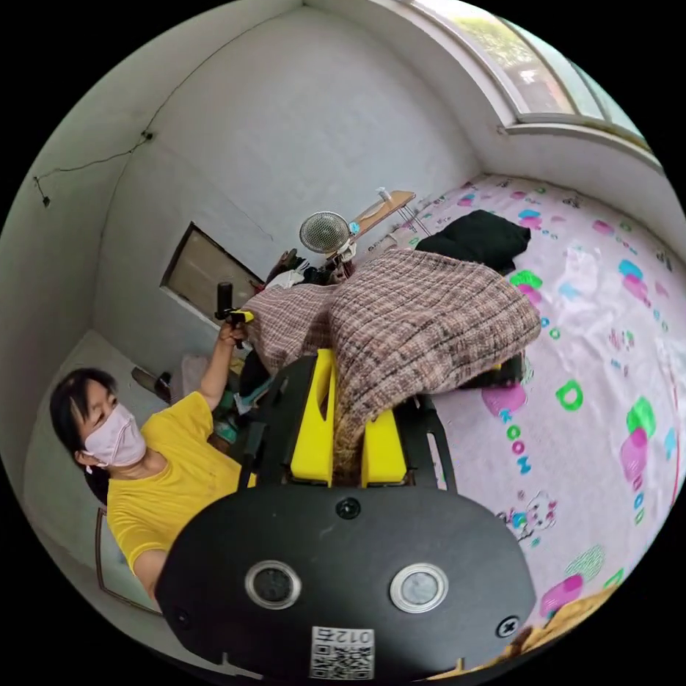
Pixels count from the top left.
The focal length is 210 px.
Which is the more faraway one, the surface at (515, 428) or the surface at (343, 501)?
The surface at (515, 428).
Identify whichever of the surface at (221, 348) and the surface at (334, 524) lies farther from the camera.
The surface at (221, 348).
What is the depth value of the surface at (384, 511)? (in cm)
About 4.2 centimeters.
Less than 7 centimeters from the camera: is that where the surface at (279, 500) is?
Yep.
